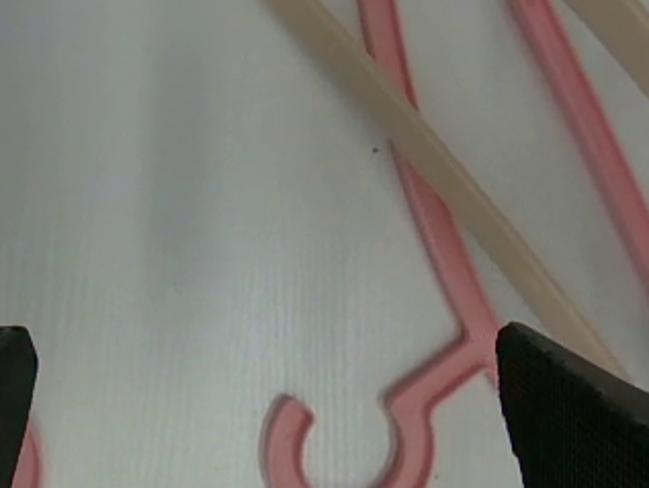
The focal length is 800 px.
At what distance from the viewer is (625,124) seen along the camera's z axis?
16.26 inches

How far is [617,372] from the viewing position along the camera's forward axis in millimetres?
414

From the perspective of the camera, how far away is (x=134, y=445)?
0.317m

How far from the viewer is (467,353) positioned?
376 millimetres

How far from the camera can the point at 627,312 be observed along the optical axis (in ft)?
1.362

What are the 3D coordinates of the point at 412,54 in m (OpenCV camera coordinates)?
(0.039, -0.085, 0.364)

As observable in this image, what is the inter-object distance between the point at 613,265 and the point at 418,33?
0.152 metres

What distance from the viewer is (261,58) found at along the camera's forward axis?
0.336 metres

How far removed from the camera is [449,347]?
0.375 metres

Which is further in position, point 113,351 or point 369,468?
point 369,468

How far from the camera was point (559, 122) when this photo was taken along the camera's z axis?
0.396 metres

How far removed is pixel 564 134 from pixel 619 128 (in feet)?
0.113

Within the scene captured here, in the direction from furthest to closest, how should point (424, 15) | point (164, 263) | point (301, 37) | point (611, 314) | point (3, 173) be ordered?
point (611, 314) > point (424, 15) > point (301, 37) > point (164, 263) > point (3, 173)

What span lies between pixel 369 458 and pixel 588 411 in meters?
0.261

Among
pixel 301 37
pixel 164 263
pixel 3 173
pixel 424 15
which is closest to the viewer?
pixel 3 173

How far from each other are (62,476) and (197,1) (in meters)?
0.198

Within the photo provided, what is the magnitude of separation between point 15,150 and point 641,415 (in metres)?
0.257

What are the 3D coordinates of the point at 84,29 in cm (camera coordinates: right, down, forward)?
(-9.4, -8.4, 30.7)

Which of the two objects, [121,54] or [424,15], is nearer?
[121,54]

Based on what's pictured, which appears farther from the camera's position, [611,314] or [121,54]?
[611,314]

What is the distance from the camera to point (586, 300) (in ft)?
1.328

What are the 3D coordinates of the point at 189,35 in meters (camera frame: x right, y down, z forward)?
(-0.055, -0.085, 0.323)

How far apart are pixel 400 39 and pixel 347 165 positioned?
61mm
